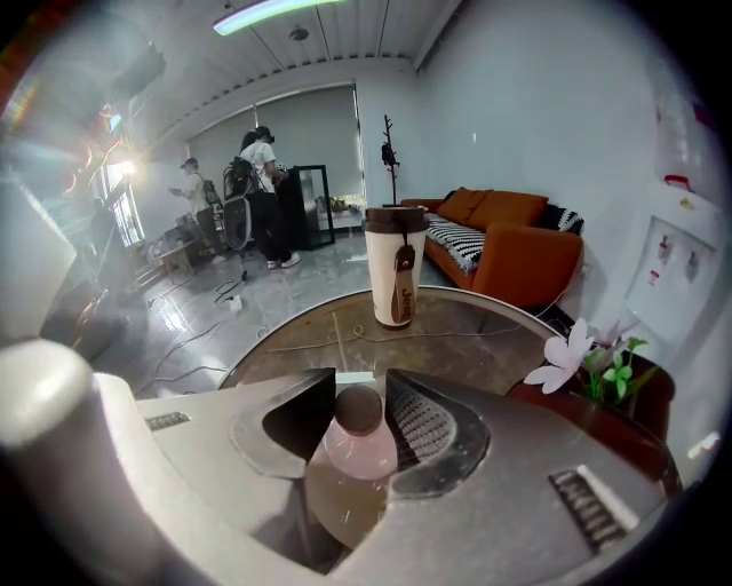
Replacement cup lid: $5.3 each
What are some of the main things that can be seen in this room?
There is a cream tumbler, a bottle between the gripper's jaws, a round table, a sofa with cushions, a coat stand, a flower and people with backpacks.
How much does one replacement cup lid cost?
$5.3
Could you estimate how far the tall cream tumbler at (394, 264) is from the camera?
Estimated at 0.21m.
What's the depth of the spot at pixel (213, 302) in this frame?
I'd say 1.27m.
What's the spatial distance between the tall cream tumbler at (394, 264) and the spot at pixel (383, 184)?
Approximately 2.87m.
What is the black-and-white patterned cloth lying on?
The patterned cloth is lying on the orange-brown sofa.
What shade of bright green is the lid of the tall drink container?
It isn't green; the lid is dark brown.
